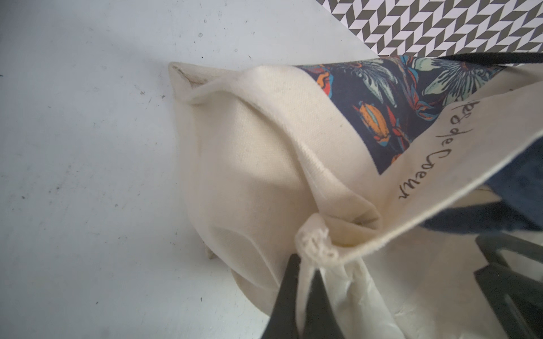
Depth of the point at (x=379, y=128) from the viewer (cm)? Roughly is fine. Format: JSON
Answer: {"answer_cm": 13}
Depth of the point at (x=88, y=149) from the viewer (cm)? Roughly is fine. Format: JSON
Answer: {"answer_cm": 15}
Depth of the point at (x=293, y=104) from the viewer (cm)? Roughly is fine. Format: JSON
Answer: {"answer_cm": 11}
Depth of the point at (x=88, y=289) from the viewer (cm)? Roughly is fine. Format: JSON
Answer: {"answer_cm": 13}
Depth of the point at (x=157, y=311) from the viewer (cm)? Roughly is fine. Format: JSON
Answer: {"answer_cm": 14}
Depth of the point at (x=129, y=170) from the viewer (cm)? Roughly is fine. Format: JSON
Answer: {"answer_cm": 16}
